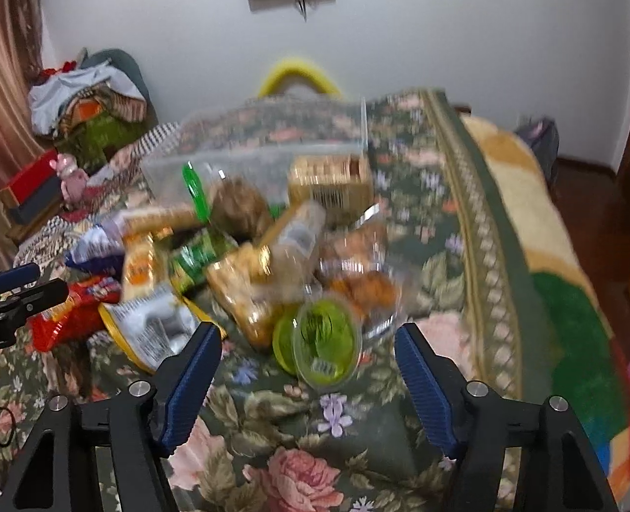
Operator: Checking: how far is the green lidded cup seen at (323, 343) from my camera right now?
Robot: 167 mm
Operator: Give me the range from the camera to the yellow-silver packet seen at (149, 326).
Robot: 170 mm
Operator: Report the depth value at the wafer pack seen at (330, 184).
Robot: 256 mm
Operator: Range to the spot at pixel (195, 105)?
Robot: 1477 mm
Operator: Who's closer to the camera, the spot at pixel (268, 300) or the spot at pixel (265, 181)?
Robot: The spot at pixel (268, 300)
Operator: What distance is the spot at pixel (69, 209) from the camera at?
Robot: 854 mm
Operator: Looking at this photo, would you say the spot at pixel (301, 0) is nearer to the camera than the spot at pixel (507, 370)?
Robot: Nope
